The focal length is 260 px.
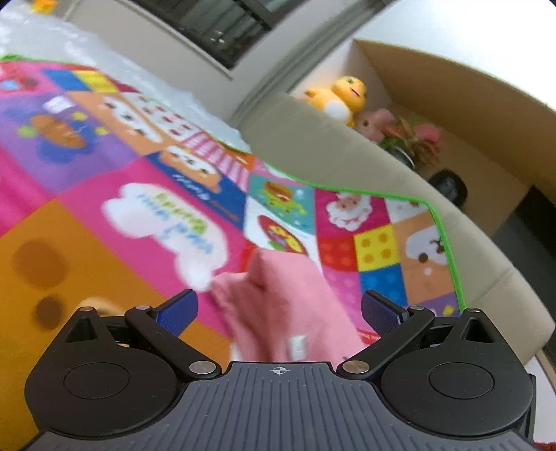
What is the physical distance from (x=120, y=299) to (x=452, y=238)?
574 millimetres

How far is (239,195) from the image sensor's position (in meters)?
0.52

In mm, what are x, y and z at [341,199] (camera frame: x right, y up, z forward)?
(162, 86, 680)

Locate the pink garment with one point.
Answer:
(278, 305)

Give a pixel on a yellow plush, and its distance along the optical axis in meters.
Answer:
(344, 97), 1.177 meters

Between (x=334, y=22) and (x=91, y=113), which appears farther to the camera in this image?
(x=334, y=22)

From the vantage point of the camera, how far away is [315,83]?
124.7 centimetres

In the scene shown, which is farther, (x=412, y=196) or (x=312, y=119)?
(x=312, y=119)

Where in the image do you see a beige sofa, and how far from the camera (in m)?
(348,156), 0.744 m

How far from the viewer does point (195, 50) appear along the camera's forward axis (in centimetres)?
150.2

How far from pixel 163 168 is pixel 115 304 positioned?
0.26 m

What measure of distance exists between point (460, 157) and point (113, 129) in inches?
54.71

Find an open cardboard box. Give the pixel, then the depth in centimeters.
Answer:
[452, 104], 92.6 centimeters

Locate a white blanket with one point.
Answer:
[52, 45]

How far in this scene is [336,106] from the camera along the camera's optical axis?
1.18m

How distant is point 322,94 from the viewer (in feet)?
3.92

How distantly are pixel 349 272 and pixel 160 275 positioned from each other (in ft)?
1.44

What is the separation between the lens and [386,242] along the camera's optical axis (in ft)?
1.83

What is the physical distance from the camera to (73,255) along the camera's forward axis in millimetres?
135

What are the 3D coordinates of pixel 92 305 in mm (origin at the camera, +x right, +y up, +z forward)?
(-117, -46, 125)

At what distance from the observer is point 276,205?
647 mm

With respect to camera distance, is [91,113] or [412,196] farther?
[412,196]
